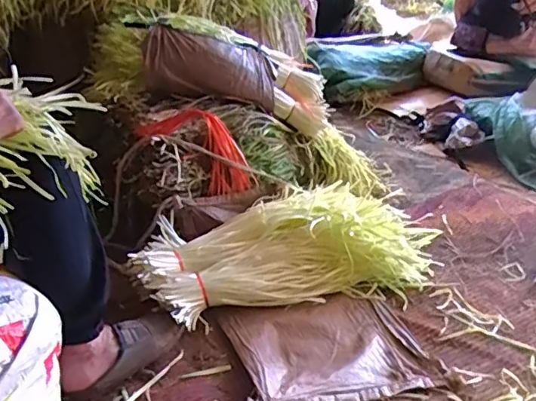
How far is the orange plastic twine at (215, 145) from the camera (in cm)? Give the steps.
Edge pixels: (168, 117), (251, 188)
True size: about 25.4 cm
Size in pixels = sqrt((251 - 168)^2 + (188 - 117)^2) = 109 px
Focal length: about 540 px
Depth = focal length * true size / size in pixels = 540 * 25.4 / 109 = 125.8 cm
